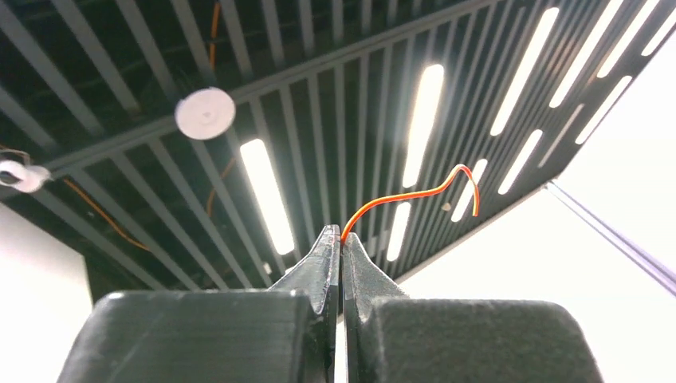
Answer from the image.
Does the spot at [18, 167] lie farther from the camera than the spot at [379, 238]?

No

Does the spot at [578, 213] lie farther from the camera than the spot at [174, 254]?

No

Does the spot at [625, 65] lie farther from the camera than the spot at [284, 253]?

Yes

How much distance lies between the spot at [578, 213] and the spot at [625, 65], point to point? No need to be exact.

13 ft

Estimate the distance between the camera and the spot at [571, 45]. No need to be exact.

9 ft

If I drew a straight line from the spot at [571, 45] to the spot at [174, 254], how long would it be? No need to be exact.

11 ft

